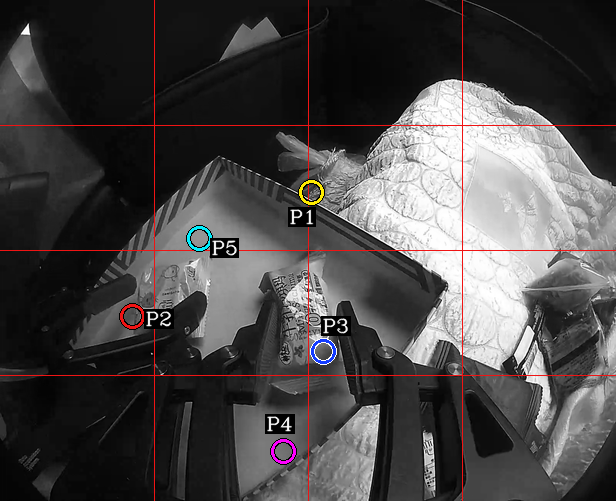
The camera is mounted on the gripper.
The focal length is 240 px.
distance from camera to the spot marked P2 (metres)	0.172
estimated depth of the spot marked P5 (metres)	0.203
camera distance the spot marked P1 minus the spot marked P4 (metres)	0.289
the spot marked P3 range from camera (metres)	0.112
